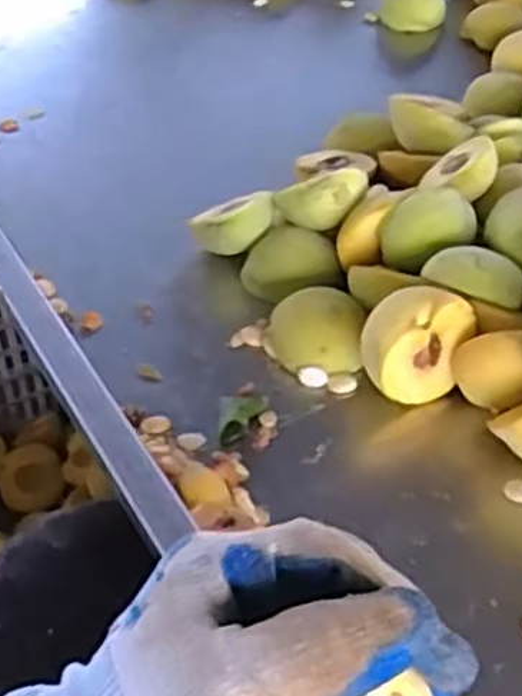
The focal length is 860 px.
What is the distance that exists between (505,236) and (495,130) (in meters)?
0.126

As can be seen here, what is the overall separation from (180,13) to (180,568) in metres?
0.683

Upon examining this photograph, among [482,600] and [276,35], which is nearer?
[482,600]

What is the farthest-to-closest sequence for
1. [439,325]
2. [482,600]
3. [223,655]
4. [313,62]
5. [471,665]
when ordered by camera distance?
[313,62]
[439,325]
[482,600]
[471,665]
[223,655]

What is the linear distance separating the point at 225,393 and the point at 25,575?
148mm

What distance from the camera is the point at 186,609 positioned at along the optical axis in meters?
0.253

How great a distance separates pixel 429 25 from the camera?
2.642 feet

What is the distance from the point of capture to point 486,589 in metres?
0.431

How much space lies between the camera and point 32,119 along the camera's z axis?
26.76 inches

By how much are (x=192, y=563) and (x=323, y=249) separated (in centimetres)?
31.7

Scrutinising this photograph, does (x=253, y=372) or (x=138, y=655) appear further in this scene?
(x=253, y=372)

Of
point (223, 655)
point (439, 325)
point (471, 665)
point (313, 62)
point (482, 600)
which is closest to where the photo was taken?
point (223, 655)

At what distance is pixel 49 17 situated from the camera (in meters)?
0.891

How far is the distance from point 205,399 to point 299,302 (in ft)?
0.263

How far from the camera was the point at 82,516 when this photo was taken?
17.46 inches

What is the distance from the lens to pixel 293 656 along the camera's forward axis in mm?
237

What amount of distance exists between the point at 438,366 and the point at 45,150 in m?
0.362

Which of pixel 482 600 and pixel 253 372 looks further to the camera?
pixel 253 372

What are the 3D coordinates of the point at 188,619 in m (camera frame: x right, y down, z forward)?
(-0.021, 0.076, 0.251)

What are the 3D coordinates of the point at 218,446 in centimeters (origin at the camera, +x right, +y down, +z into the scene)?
(-2.4, 5.2, 47.1)

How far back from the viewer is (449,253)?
49.7cm

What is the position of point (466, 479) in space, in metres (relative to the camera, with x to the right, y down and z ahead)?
(0.115, 0.073, 0.509)

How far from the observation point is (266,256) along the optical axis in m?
0.551
